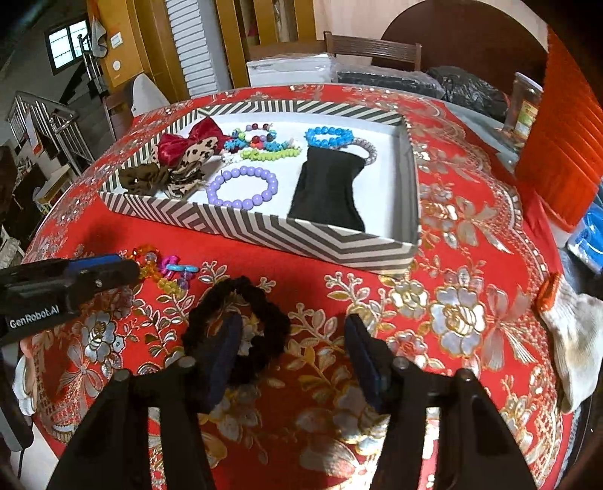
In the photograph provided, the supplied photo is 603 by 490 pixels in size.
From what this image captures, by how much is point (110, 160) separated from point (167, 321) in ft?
1.52

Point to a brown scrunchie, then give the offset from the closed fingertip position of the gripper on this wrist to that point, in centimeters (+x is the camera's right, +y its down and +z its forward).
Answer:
(143, 177), offset (-15.6, -12.0, 6.7)

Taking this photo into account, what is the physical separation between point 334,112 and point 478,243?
239mm

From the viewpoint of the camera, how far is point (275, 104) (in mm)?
279

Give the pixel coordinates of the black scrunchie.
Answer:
[241,324]

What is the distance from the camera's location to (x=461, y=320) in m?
0.12

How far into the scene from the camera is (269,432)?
3.82 inches

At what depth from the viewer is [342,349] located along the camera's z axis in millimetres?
122

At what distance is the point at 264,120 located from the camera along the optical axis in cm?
30.4

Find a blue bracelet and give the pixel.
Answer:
(328,136)

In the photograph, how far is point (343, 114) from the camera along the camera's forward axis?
0.26 meters

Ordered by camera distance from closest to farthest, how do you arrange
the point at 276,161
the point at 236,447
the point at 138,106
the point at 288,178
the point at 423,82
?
the point at 236,447, the point at 288,178, the point at 276,161, the point at 423,82, the point at 138,106

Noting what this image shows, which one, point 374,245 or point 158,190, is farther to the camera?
point 158,190

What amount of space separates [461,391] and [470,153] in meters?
0.34

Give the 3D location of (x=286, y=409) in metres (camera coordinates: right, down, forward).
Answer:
(-0.002, 0.082, 0.105)

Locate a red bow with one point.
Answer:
[189, 143]

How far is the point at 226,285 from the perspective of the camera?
0.14 meters

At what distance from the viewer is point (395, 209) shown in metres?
0.18

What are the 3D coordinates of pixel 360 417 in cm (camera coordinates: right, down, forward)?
(3.7, 8.5, 9.8)

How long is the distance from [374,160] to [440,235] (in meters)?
0.11

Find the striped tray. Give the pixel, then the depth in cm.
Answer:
(264, 230), 14.8 cm

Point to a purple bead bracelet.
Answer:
(241, 187)

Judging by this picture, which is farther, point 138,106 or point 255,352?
point 138,106
